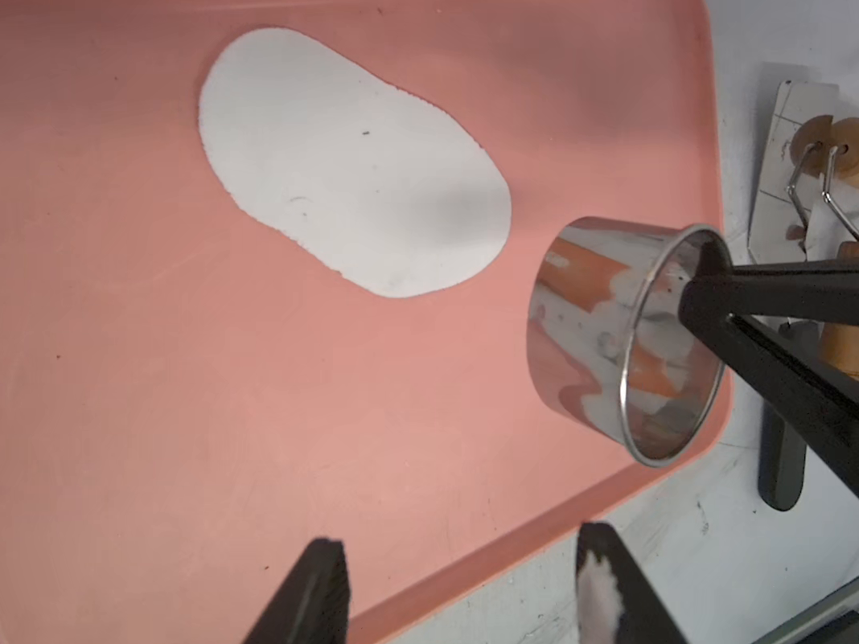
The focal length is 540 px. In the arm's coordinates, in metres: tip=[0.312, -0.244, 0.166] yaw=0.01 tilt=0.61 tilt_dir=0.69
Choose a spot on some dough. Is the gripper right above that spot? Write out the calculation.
Dough: pixel (338, 158)
Going straight down, the gripper lands at: (259, 344)
Gap right in the picture ~ 0.035 m
Gap up in the picture ~ 0.072 m
Picture right, in the arm's axes = (cos(yaw), sin(yaw)) = (cos(0.01), sin(0.01)) = (1.000, 0.010)
Picture up, in the arm's axes = (-sin(yaw), cos(yaw)) = (-0.010, 1.000)
Move = gap right * picture right + gap up * picture up = 0.035 * (1.000, 0.010) + 0.072 * (-0.010, 1.000) = (0.034, 0.072) m
Goal = tip + move = (0.312, -0.244) + (0.034, 0.072) = (0.346, -0.172) m
Length of the move = sqrt(0.034**2 + 0.072**2) = 0.080 m
Lined up (within 0.02 m)? 0.080 >= 0.02, so no
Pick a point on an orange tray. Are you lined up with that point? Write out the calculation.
Orange tray: pixel (145, 403)
Going straight down, the gripper lands at: (259, 344)
Gap right in the picture ~ -0.043 m
Gap up in the picture ~ -0.016 m
Picture right, in the arm's axes = (cos(yaw), sin(yaw)) = (cos(0.01), sin(0.01)) = (1.000, 0.010)
Picture up, in the arm's axes = (-sin(yaw), cos(yaw)) = (-0.010, 1.000)
Move = gap right * picture right + gap up * picture up = -0.043 * (1.000, 0.010) + (-0.016) * (-0.010, 1.000) = (-0.043, -0.016) m
Goal = tip + move = (0.312, -0.244) + (-0.043, -0.016) = (0.269, -0.260) m
Length of the move = sqrt((-0.043)**2 + (-0.016)**2) = 0.046 m
Lined up (within 0.02 m)? 0.046 >= 0.02, so no
